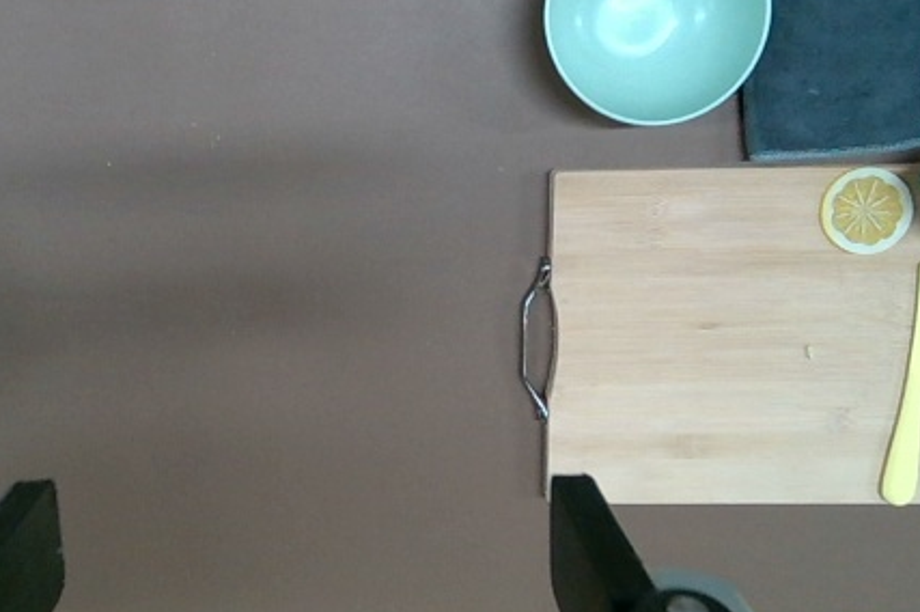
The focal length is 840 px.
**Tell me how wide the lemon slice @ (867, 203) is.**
approx. 5.9 centimeters

